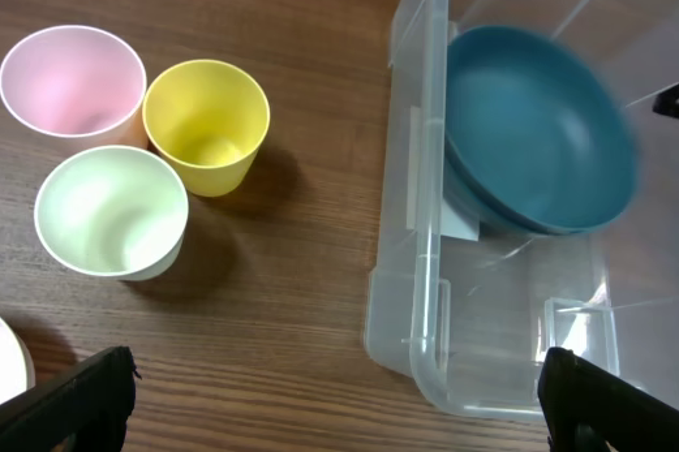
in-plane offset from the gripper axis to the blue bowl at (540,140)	0.20m to the right and 0.04m down.
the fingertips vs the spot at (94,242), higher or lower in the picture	Lower.
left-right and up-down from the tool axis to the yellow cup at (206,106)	0.10m to the left and 0.01m up.
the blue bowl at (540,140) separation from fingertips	0.39m.
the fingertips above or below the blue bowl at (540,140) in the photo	Below.
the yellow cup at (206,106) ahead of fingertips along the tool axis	0.24m.
